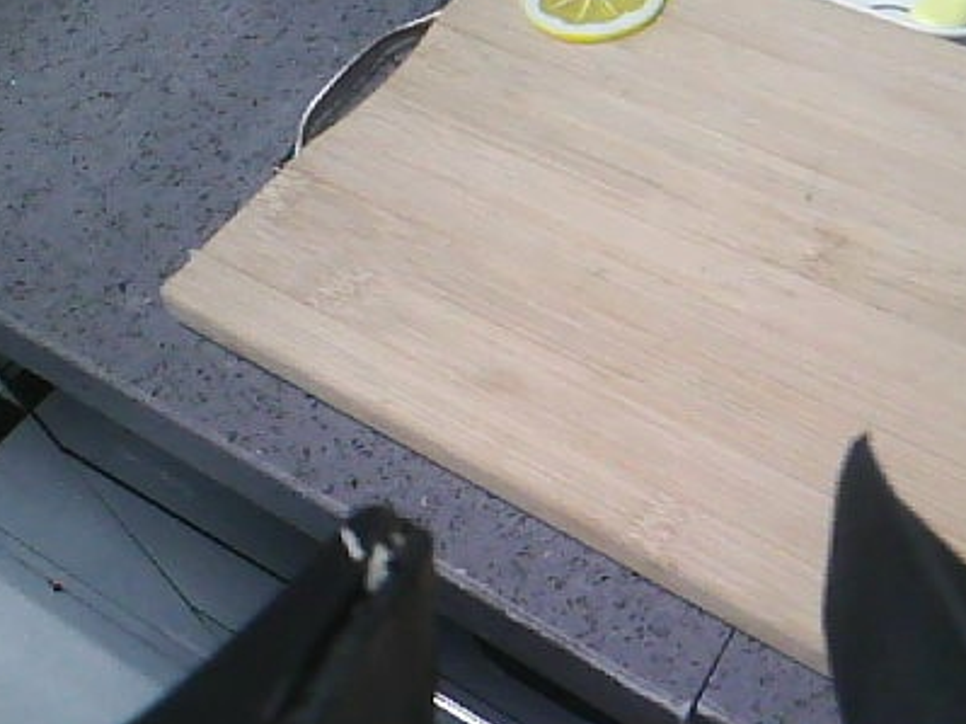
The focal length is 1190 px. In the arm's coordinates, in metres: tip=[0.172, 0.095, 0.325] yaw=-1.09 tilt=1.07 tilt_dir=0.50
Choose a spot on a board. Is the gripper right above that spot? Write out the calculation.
Board: at (802, 262)
Where the gripper would land: below the picture
Gap right in the picture: about 0.053 m
Gap up in the picture: about 0.200 m
Picture right, in the arm's axes = (cos(yaw), sin(yaw)) = (cos(-1.09), sin(-1.09)) = (0.462, -0.887)
Picture up, in the arm's axes = (-sin(yaw), cos(yaw)) = (0.887, 0.462)
Move = gap right * picture right + gap up * picture up = 0.053 * (0.462, -0.887) + 0.200 * (0.887, 0.462) = (0.202, 0.045) m
New position = tip + move = (0.172, 0.095) + (0.202, 0.045) = (0.374, 0.140) m
Distance to move = sqrt(0.202^2 + 0.045^2) = 0.207 m
Lined up (within 0.02 m)? 0.207 >= 0.02, so no
